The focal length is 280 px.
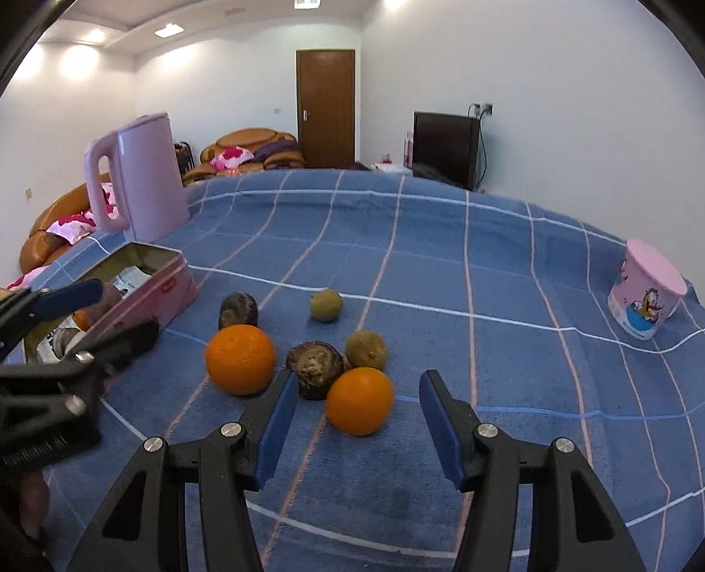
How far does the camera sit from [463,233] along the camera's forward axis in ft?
1.03

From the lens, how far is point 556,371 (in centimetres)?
16.2

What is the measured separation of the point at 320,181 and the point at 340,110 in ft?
13.58

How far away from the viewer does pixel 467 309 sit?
0.23 meters

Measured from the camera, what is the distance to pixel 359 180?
36.7cm

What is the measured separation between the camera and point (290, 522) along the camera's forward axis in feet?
0.32

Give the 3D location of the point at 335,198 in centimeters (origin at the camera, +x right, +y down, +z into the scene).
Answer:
(-2.3, -11.9, 36.4)

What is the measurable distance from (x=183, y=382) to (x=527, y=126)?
1.53 m

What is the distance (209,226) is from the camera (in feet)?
1.29

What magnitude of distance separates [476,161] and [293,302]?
1572 mm

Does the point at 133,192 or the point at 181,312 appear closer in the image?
the point at 181,312

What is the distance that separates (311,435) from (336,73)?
4.57 meters

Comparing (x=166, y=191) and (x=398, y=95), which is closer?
(x=166, y=191)

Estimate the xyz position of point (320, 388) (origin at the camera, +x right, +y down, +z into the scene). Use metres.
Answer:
(-0.019, 0.059, 0.153)

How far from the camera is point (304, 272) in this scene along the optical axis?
27.6 centimetres

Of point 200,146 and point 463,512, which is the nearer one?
point 463,512

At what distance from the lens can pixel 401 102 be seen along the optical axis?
230.9 centimetres
